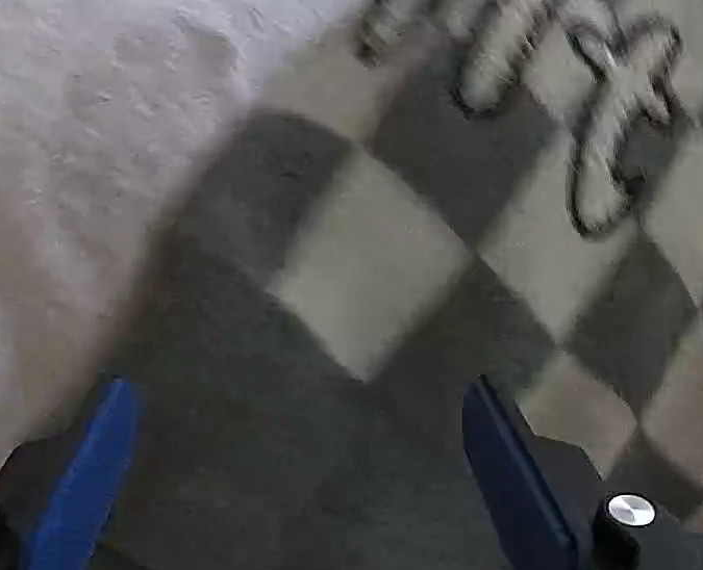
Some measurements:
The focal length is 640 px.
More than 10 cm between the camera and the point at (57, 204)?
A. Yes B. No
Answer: A
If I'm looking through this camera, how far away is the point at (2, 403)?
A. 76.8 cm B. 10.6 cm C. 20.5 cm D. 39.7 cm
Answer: C
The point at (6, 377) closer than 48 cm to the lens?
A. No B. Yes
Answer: B
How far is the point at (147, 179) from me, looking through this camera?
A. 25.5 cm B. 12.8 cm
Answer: A
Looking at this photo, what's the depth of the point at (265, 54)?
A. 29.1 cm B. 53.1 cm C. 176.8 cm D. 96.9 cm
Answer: A
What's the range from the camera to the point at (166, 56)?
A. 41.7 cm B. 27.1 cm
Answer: B
